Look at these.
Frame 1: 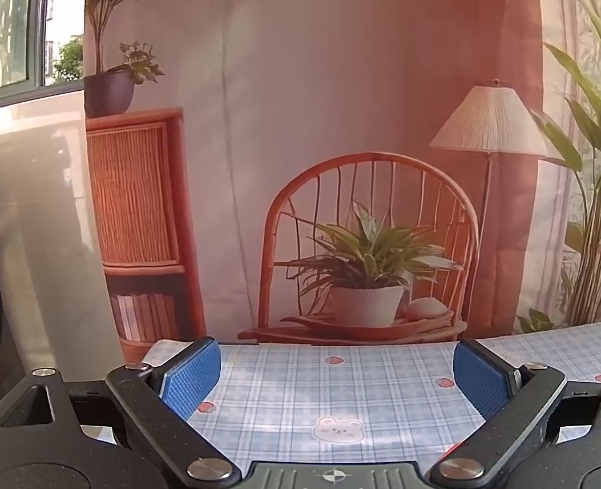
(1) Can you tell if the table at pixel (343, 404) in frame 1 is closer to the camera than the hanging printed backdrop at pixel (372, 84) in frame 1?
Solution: Yes.
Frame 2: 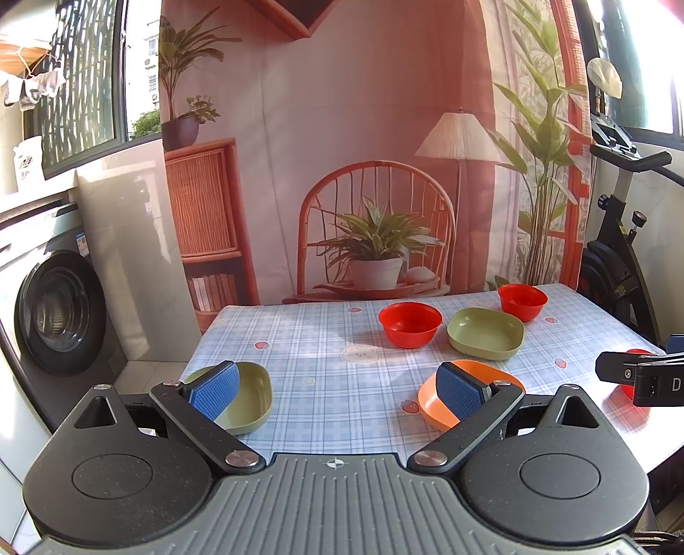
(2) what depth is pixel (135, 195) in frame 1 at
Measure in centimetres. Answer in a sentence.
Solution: From where the picture was taken, pixel (135, 195) in frame 1 is about 75.5 cm away.
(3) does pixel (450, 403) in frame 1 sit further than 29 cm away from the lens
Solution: Yes.
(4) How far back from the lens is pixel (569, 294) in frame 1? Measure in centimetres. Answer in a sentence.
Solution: From the lens, pixel (569, 294) in frame 1 is about 81.7 cm away.
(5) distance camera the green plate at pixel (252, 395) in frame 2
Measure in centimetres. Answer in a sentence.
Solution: Measured from the camera, the green plate at pixel (252, 395) in frame 2 is 47.7 cm away.
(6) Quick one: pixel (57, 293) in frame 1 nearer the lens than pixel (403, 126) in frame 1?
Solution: No.
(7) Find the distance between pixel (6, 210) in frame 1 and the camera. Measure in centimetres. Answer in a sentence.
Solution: The estimated depth of pixel (6, 210) in frame 1 from the camera is 115.5 cm.
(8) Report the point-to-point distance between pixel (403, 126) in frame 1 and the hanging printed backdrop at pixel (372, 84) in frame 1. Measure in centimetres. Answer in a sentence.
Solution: Measured point to point, pixel (403, 126) in frame 1 and the hanging printed backdrop at pixel (372, 84) in frame 1 are 9.2 cm apart.
